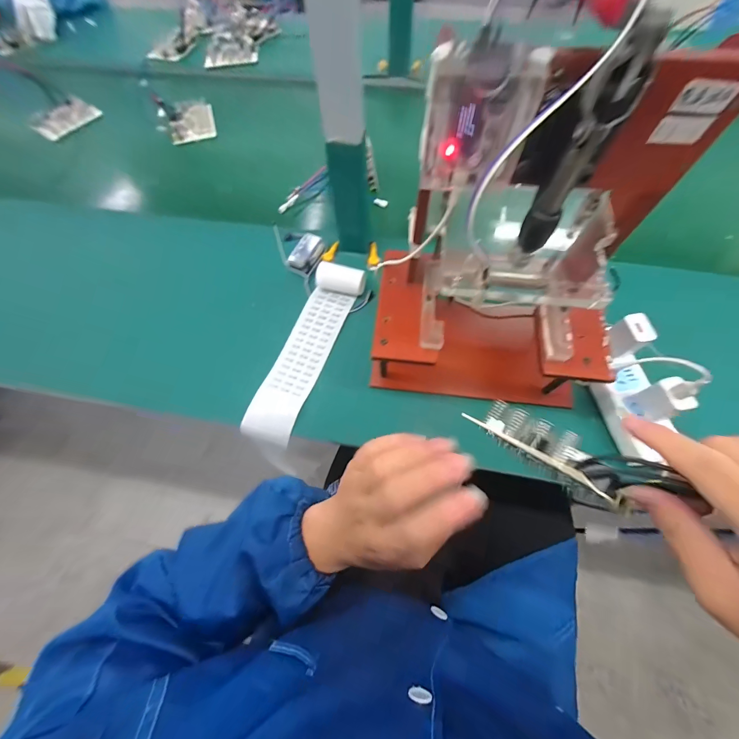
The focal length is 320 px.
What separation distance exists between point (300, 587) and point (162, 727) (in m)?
0.104

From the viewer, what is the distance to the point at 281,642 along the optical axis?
270 millimetres

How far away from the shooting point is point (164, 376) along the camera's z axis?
1.588m

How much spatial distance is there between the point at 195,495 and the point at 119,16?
5.335ft

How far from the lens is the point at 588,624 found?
3.115ft

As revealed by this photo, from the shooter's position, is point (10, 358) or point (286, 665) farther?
point (10, 358)

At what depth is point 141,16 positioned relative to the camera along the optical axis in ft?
3.572

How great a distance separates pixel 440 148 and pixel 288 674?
40.9 cm

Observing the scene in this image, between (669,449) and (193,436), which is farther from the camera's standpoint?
(193,436)

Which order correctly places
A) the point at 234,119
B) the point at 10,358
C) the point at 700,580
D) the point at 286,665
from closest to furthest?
the point at 700,580 < the point at 286,665 < the point at 234,119 < the point at 10,358

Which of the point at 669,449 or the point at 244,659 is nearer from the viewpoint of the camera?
the point at 669,449

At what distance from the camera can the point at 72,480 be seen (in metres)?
1.145

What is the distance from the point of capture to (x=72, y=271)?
1042 millimetres

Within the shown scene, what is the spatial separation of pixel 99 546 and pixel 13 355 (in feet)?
2.167

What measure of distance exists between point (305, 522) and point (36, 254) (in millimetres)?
1214

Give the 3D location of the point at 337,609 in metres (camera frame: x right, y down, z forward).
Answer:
(-0.034, 0.252, 0.339)

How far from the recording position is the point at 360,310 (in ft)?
1.572

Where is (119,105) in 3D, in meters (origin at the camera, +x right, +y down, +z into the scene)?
(-0.614, -0.648, 0.794)

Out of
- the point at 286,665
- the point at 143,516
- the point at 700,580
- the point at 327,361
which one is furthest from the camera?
the point at 143,516

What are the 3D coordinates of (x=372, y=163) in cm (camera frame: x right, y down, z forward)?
(0.6, -36.8, 57.9)

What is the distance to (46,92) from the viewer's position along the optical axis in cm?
73.0

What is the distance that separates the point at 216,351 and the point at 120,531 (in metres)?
0.881

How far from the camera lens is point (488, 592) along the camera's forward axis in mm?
430
